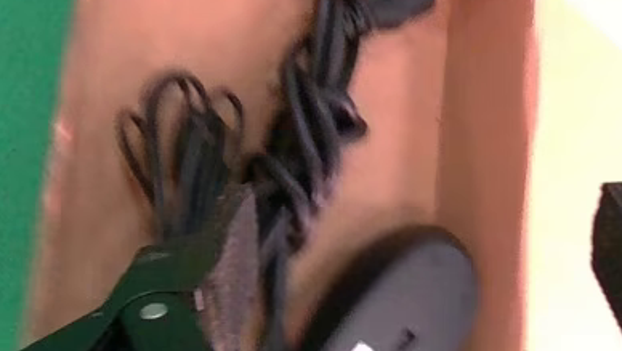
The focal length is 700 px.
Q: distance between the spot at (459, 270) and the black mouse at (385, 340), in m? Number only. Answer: 0.046
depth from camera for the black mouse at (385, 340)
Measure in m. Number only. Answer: 0.273
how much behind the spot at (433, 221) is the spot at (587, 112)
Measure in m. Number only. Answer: 0.052
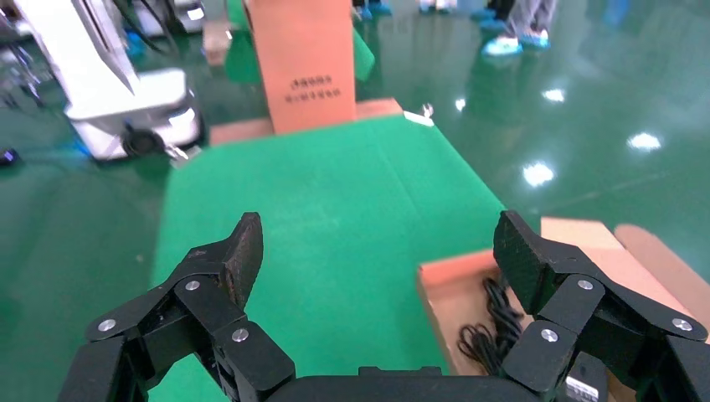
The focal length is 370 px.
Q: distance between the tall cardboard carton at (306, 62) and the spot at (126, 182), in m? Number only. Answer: 1.191
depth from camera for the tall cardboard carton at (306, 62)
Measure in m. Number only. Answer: 1.588
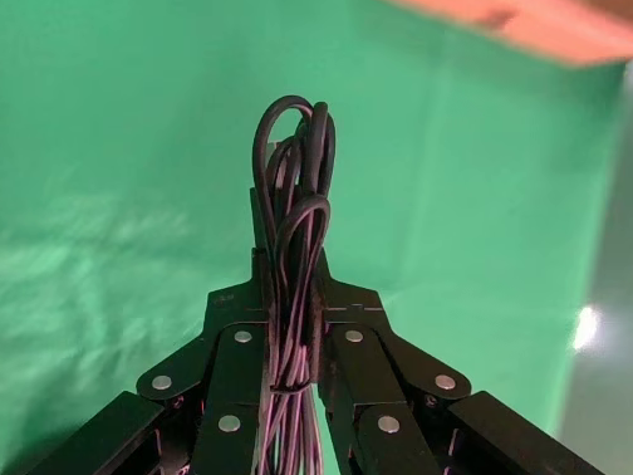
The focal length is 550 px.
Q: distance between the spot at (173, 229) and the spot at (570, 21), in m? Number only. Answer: 0.264
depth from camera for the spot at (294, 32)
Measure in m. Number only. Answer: 0.312
